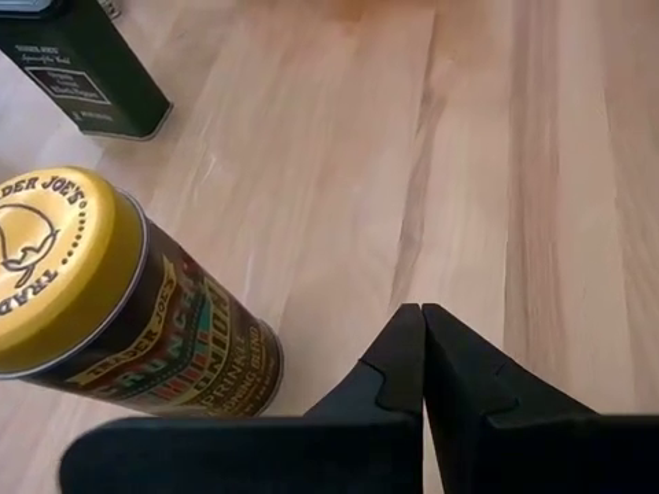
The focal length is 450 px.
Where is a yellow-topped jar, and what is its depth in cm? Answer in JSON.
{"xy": [77, 308], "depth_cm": 9.0}
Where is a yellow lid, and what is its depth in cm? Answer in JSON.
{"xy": [35, 255], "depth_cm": 9.3}
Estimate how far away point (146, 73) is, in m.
0.252
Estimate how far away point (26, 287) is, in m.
0.089
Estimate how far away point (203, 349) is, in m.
0.130
